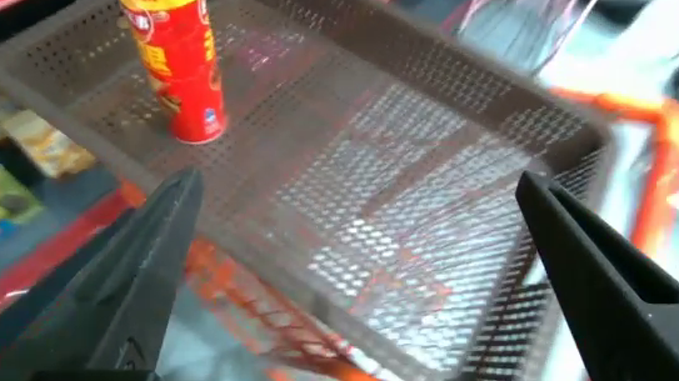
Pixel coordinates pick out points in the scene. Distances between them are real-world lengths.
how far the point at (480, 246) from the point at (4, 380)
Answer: 42cm
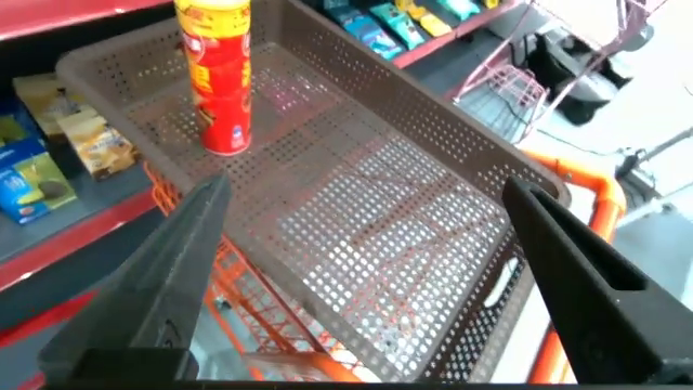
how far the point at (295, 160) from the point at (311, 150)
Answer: 3cm
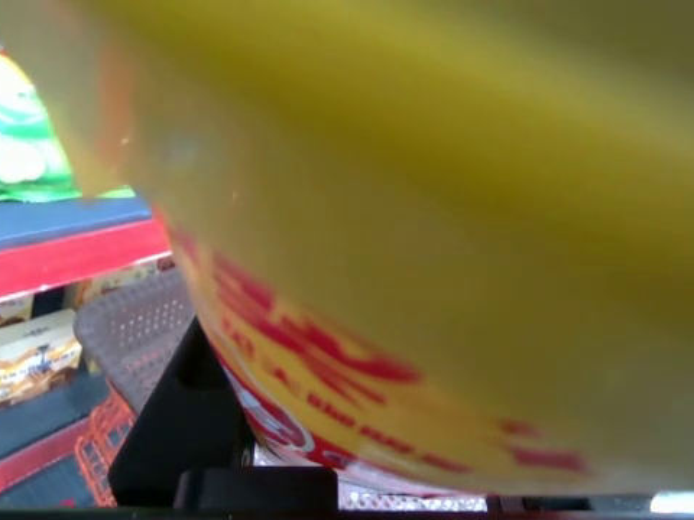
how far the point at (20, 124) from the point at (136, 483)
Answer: 36cm
